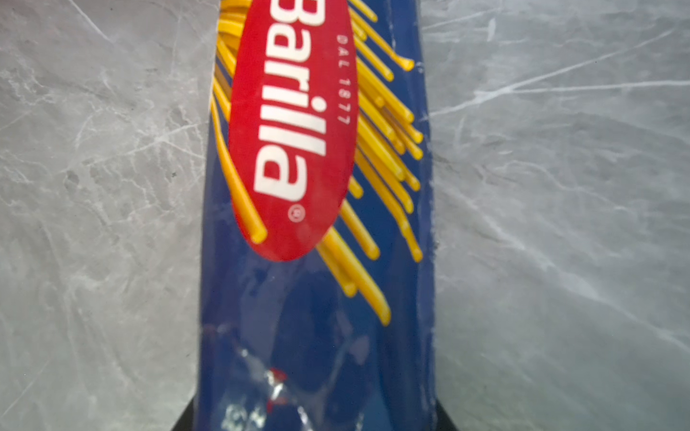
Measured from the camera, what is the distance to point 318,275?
0.068 m

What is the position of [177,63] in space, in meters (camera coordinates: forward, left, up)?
(0.142, 0.080, 0.067)

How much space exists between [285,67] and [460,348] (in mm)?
95

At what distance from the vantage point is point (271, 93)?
77 mm

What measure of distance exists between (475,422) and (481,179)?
0.072 m

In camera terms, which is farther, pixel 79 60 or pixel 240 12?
pixel 79 60

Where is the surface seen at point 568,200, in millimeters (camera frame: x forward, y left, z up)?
(118, -77, 5)

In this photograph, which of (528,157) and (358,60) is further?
(528,157)

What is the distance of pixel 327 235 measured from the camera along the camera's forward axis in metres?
0.070

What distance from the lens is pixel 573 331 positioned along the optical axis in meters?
0.108

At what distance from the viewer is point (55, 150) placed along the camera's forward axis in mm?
134

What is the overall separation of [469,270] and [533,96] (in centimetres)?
7.0

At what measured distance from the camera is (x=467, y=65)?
0.133 m

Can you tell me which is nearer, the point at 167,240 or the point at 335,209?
the point at 335,209

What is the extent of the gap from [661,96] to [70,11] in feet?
0.896

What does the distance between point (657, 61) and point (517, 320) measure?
10.9cm

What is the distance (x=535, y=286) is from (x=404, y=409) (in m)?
0.068

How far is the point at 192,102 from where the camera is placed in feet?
0.447

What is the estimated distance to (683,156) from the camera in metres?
0.119

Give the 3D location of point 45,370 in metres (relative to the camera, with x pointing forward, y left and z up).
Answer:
(0.112, 0.109, -0.052)

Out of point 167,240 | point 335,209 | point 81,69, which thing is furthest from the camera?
point 81,69

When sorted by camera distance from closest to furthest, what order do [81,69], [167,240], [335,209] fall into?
1. [335,209]
2. [167,240]
3. [81,69]

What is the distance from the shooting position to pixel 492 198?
11.9 cm
